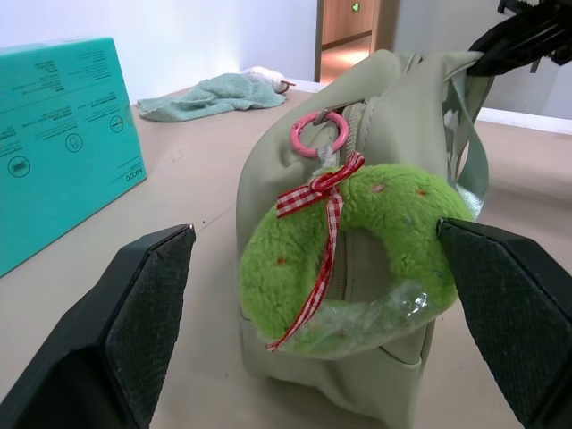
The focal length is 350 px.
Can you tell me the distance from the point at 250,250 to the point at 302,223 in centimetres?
2.1

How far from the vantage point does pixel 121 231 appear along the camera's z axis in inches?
13.41

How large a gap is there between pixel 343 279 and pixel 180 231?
2.41 inches

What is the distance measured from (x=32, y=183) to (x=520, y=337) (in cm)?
35.5

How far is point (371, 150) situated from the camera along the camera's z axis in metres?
0.140

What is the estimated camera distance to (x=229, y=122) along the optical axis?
1.973ft

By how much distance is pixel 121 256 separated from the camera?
0.077 m

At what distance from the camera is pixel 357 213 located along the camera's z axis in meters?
0.113

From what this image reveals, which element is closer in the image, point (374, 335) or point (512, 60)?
point (374, 335)

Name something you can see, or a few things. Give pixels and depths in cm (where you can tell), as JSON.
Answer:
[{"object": "red checked ribbon", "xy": [315, 192], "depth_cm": 11.2}, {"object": "pink ring", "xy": [320, 132]}]

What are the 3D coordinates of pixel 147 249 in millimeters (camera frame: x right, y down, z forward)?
(-31, 8, 78)

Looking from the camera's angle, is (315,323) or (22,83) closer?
(315,323)

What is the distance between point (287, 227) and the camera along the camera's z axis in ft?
0.379

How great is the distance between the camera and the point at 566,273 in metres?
0.066

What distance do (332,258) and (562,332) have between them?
61 millimetres

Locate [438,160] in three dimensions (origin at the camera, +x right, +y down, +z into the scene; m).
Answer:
(0.061, -0.022, 0.140)

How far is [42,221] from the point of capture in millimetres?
313

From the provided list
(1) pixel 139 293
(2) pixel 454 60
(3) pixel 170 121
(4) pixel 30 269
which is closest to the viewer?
(1) pixel 139 293
